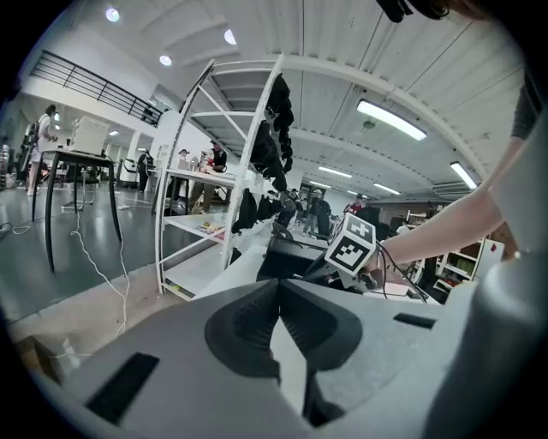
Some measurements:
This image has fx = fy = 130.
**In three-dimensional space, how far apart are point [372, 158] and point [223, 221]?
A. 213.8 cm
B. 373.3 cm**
B.

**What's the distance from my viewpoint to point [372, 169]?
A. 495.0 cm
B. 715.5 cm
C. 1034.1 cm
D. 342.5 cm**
D.

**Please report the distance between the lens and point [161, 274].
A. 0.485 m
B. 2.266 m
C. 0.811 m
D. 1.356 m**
C.

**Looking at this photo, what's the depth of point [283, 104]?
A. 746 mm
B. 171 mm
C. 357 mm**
A.

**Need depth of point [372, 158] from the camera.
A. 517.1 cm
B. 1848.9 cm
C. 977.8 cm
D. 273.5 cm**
D.

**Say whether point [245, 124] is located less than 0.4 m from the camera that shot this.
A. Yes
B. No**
B.

